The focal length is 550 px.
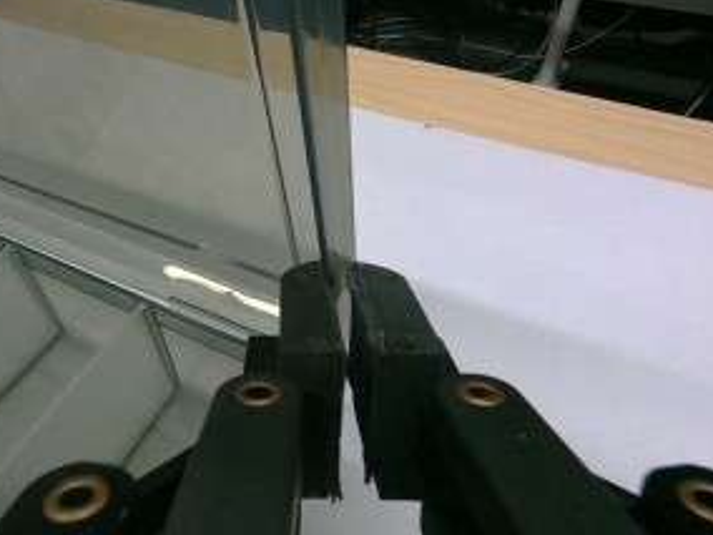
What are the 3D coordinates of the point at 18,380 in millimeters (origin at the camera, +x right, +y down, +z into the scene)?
(-107, 36, 161)

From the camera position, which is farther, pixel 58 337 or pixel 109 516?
pixel 58 337

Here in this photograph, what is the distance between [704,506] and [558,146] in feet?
0.858

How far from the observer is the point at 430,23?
1.646 m

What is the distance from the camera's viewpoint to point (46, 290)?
6.06 inches

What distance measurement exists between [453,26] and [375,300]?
1681 mm

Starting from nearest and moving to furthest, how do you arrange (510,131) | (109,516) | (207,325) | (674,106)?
(109,516) < (207,325) < (510,131) < (674,106)

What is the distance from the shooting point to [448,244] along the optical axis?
0.688ft

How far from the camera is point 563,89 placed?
1.513m

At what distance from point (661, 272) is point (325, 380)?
0.561ft

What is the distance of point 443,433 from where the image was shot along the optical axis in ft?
0.218

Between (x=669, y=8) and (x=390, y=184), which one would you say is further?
(x=669, y=8)

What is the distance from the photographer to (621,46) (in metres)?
1.658

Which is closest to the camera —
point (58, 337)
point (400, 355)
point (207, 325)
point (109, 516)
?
point (109, 516)

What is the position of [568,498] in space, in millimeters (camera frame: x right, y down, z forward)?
(20, 22, 55)

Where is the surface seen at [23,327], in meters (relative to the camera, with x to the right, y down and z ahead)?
(-0.101, 0.018, 0.155)

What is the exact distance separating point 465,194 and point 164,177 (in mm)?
150

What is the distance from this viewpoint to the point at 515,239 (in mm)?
213

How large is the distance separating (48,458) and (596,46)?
185.2cm

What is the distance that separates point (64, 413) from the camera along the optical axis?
0.097 m

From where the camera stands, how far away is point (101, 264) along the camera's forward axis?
13.5 centimetres

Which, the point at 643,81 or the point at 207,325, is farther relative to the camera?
the point at 643,81

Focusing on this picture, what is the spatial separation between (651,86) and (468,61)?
473mm
